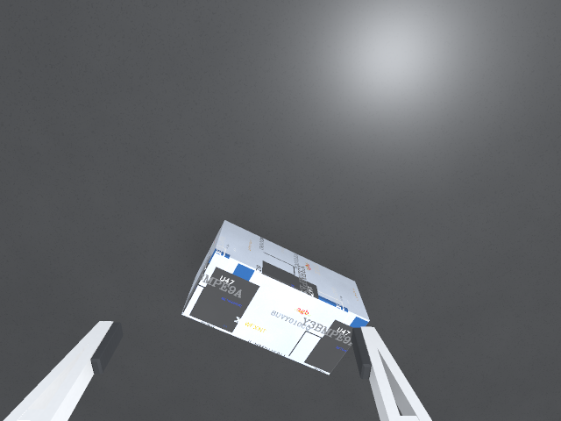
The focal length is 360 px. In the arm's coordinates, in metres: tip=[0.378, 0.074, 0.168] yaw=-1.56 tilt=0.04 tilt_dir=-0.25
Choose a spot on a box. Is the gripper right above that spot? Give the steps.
Box: at (275, 299)
Spot straight below the gripper: (259, 179)
Gap right in the image ≈ 0.013 m
Gap up in the image ≈ -0.063 m
Image right, in the arm's axes = (cos(yaw), sin(yaw)) = (cos(-1.56), sin(-1.56)) = (0.011, -1.000)
Image up, in the arm's axes = (-sin(yaw), cos(yaw)) = (1.000, 0.011)
Move = gap right · image right + gap up · image up = 0.013 · (0.011, -1.000) + (-0.063) · (1.000, 0.011) = (-0.063, -0.014) m
New position = tip + move = (0.378, 0.074) + (-0.063, -0.014) = (0.315, 0.060) m
Length of the move = √((-0.063)² + (-0.014)²) = 0.065 m
Lined up (within 0.02 m)? 0.065 ≥ 0.02, so no
